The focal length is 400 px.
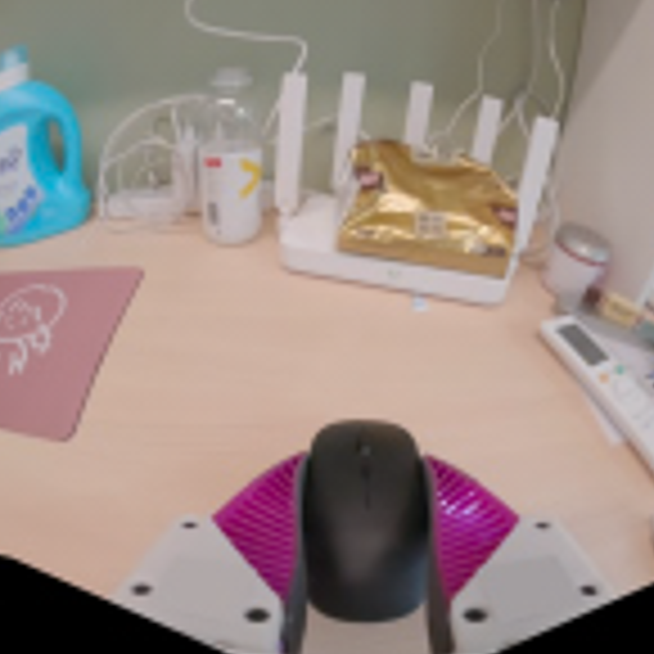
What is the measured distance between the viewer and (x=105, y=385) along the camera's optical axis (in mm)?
257

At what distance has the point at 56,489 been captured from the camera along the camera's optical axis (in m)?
0.187

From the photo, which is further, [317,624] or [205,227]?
[205,227]

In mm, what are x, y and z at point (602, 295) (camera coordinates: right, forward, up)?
(279, 330, 31)

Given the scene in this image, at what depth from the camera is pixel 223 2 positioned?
1.125 ft

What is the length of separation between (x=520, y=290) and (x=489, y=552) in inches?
13.97

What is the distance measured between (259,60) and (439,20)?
230 millimetres

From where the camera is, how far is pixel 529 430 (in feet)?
0.812

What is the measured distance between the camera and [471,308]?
353mm

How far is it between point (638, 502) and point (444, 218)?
0.926ft

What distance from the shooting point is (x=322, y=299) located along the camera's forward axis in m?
0.349

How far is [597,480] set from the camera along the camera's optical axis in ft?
0.692

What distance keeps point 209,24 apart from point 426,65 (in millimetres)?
279

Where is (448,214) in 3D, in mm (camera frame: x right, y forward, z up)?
(103, 318, 97)

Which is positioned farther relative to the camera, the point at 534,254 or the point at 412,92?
the point at 534,254

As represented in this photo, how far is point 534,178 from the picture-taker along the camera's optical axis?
1.023 feet

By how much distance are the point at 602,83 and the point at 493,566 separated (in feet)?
1.748

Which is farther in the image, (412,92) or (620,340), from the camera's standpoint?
(412,92)

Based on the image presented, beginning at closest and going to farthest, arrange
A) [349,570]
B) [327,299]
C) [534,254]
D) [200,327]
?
[349,570], [200,327], [327,299], [534,254]

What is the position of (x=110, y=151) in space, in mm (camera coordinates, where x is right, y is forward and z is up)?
(-318, 462, 246)

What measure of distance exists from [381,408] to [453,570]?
183 mm

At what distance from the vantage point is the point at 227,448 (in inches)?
9.07

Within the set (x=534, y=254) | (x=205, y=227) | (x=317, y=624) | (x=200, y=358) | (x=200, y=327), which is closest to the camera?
(x=317, y=624)
